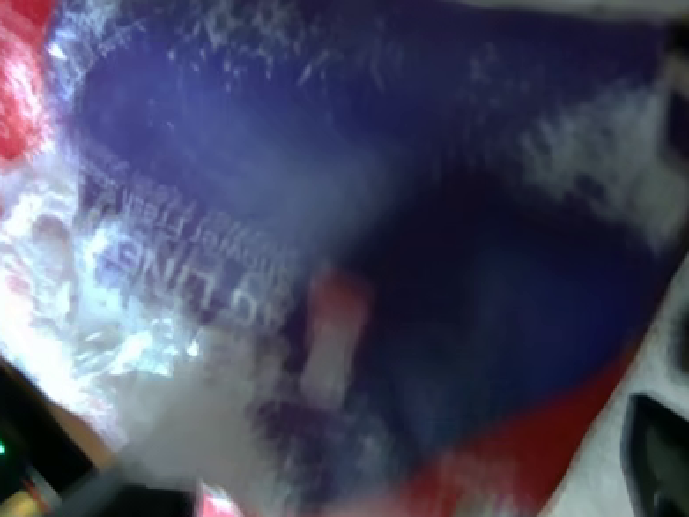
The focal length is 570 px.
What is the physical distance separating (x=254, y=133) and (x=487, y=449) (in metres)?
0.046

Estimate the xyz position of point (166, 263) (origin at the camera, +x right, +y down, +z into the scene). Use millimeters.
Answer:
(-22, 1, 73)

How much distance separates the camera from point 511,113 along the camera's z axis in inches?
2.36

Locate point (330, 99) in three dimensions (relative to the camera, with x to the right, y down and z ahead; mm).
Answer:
(-1, -18, 64)

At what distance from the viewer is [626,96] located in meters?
0.058

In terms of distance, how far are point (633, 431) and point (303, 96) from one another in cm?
7.3

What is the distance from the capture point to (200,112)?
0.069 m

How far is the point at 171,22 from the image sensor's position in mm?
70

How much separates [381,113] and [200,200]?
2.4 centimetres

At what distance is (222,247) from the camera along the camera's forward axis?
6.9 centimetres

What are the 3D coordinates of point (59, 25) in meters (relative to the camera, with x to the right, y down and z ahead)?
(-0.037, -0.031, 0.078)

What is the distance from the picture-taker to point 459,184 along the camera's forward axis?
0.062 meters

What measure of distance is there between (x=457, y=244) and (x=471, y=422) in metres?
0.022

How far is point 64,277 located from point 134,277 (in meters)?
0.017

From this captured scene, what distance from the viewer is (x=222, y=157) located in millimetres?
69

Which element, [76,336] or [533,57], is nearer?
[533,57]

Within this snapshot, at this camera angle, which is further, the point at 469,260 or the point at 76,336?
the point at 76,336

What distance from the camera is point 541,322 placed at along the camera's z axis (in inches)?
2.47

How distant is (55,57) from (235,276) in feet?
0.130

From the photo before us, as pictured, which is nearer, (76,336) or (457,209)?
(457,209)

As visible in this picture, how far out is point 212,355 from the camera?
72 mm
